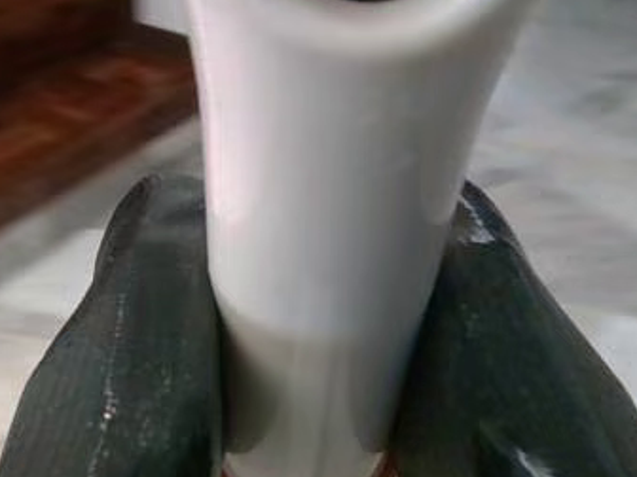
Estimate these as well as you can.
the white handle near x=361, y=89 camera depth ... 0.054 m
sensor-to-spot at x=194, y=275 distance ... 0.075 m
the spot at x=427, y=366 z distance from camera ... 0.073 m
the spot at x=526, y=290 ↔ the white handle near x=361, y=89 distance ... 0.030 m
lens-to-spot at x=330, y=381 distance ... 0.072 m
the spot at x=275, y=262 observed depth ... 0.065 m
